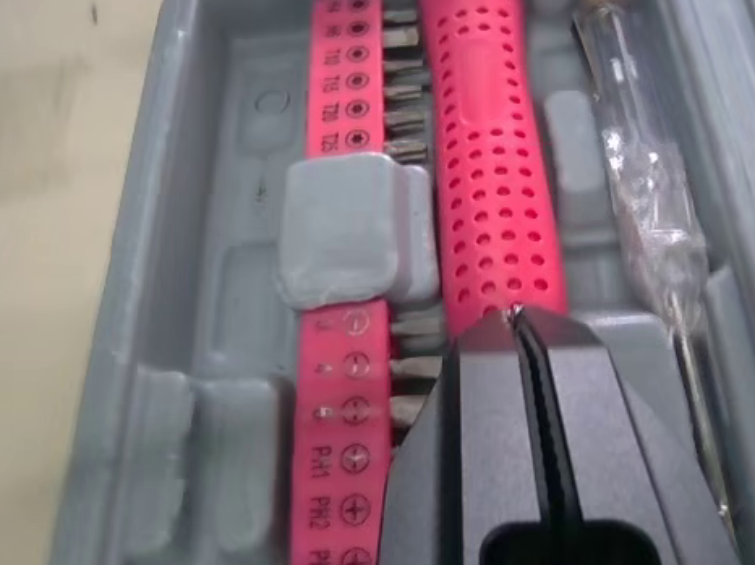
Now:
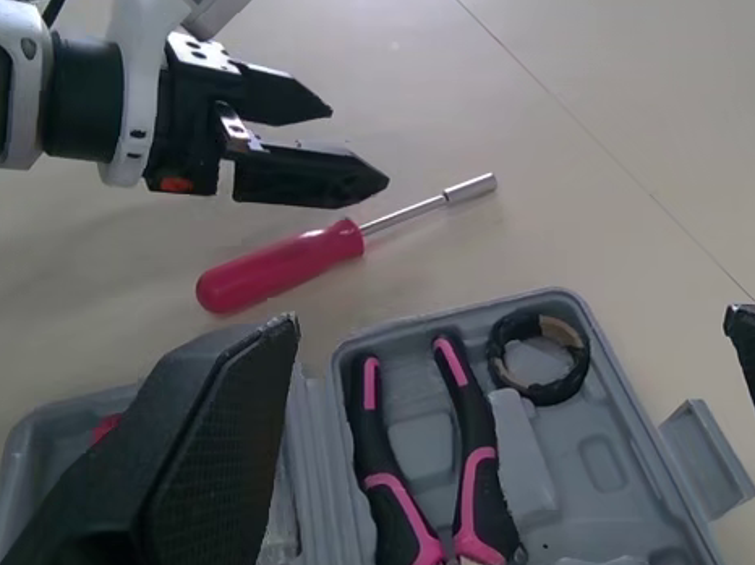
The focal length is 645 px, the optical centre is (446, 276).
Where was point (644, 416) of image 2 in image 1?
out of view
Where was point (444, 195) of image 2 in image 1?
out of view
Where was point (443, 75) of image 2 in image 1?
out of view
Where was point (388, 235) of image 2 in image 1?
out of view
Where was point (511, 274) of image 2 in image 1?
out of view
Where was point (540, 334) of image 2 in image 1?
out of view
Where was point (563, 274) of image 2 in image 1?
out of view
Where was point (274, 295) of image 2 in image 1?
out of view
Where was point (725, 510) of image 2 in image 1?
out of view
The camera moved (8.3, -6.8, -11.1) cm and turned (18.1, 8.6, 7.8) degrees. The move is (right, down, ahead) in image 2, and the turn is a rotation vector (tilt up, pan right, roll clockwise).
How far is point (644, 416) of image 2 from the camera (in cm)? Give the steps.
In image 1: out of view, so can't triangulate
Depth ≈ 24.8 cm
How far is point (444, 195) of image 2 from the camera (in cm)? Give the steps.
In image 1: out of view, so can't triangulate
Depth ≈ 36.4 cm
